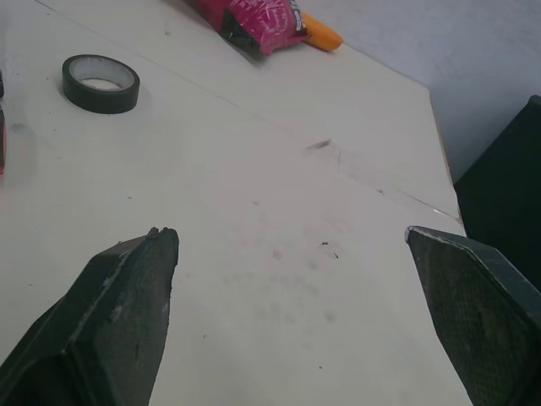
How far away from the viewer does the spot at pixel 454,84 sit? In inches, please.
24.7 inches
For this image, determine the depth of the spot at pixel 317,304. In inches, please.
7.6 inches
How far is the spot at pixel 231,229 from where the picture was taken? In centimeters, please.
20.9 centimeters
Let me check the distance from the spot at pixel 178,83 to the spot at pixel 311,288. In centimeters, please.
22.2 centimeters
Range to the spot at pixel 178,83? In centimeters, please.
30.6 centimeters
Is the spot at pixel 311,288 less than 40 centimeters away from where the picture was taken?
yes
